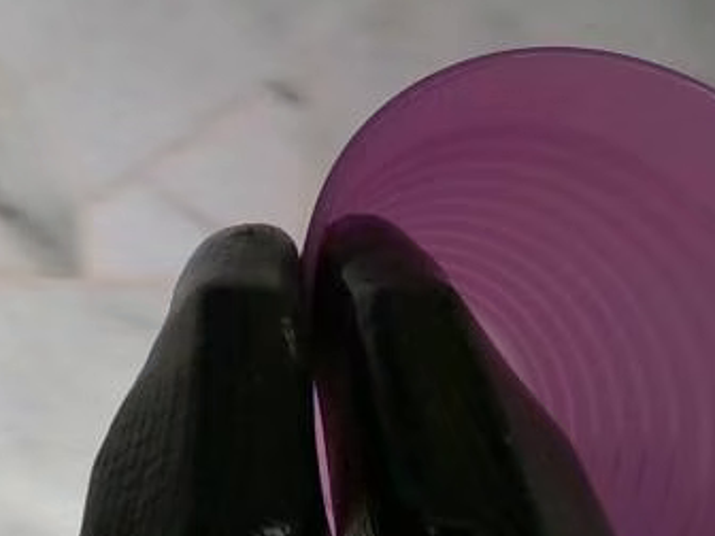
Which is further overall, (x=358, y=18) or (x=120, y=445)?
(x=358, y=18)

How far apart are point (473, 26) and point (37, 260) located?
43.8 cm

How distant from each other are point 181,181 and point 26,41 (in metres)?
0.20

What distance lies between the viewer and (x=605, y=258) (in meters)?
0.14

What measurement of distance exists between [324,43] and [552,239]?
0.64 m

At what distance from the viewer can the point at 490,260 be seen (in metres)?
0.15

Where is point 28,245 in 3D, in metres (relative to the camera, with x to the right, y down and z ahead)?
(-0.293, -0.019, 0.740)

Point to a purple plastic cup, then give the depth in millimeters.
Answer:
(613, 362), 146 millimeters

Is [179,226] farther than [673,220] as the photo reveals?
Yes

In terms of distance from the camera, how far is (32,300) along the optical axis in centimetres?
73.6

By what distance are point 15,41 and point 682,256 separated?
0.74m

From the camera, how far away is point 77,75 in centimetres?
74.9

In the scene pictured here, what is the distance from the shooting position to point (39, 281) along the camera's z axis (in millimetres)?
737

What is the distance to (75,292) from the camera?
2.405 feet

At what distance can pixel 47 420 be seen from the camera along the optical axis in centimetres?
72.9

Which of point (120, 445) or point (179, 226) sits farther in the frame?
point (179, 226)

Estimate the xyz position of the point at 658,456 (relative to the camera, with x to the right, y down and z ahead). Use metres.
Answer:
(0.045, 0.028, 0.142)

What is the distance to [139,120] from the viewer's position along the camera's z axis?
2.451ft
